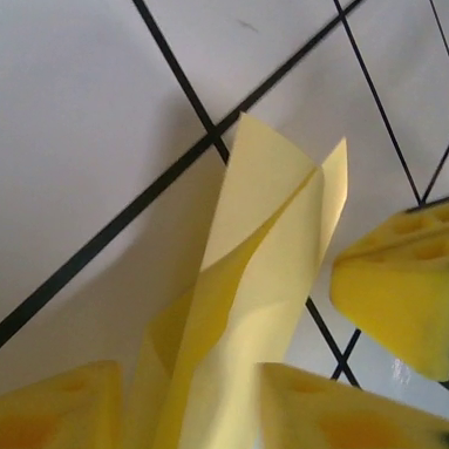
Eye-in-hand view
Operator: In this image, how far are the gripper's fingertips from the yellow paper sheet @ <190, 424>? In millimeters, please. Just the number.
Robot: 18
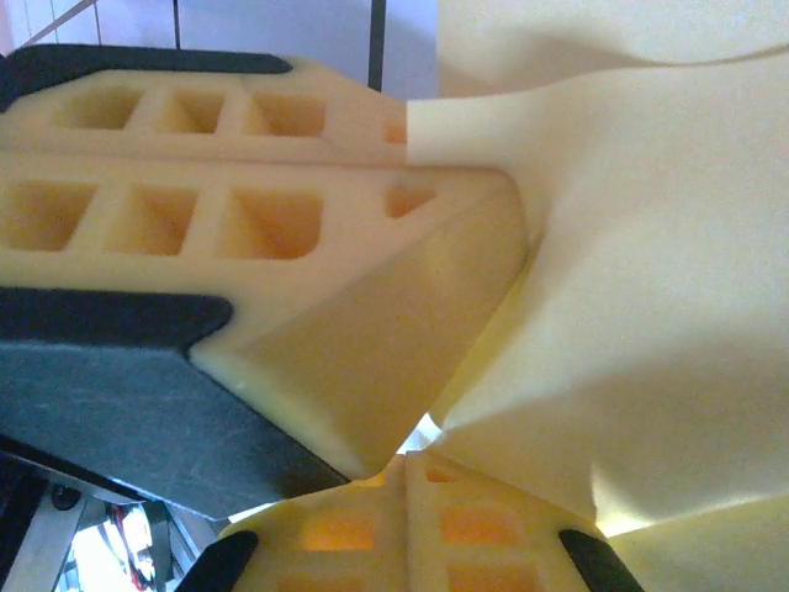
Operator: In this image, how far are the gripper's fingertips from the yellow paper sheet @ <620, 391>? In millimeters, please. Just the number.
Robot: 47
